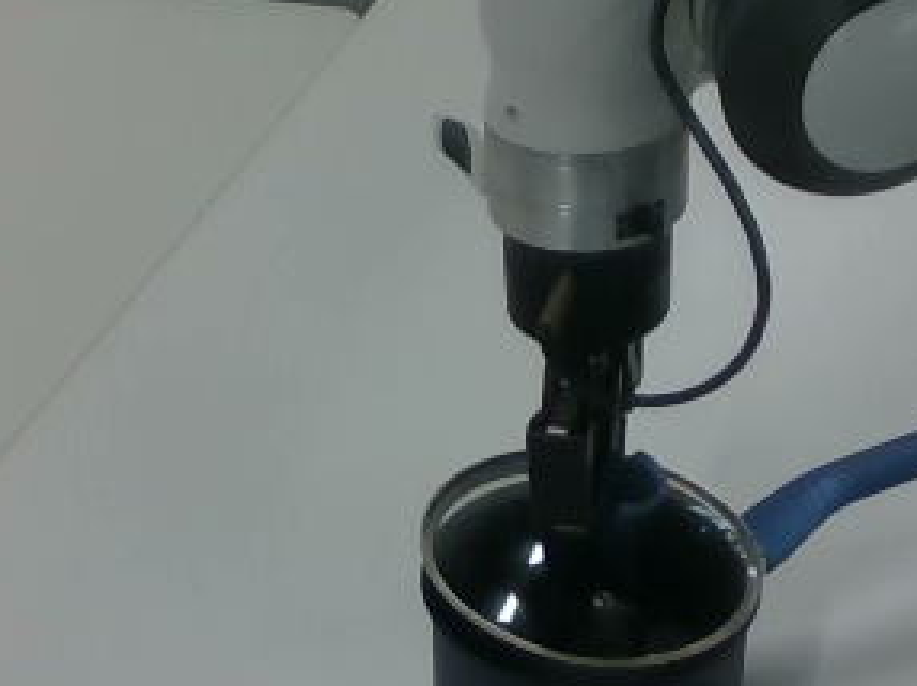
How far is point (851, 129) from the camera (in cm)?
69.2
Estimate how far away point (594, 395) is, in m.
0.87
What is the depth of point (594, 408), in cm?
87.3
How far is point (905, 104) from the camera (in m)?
0.69
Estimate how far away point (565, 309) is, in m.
0.84
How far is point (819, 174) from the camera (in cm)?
71.7
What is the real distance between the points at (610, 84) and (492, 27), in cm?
5.3
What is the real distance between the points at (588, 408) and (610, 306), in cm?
5.2
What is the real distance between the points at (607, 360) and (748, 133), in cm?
18.6
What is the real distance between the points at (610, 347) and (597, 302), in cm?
2.5
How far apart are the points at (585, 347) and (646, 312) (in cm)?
3.0
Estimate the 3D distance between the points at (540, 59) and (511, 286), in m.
0.12
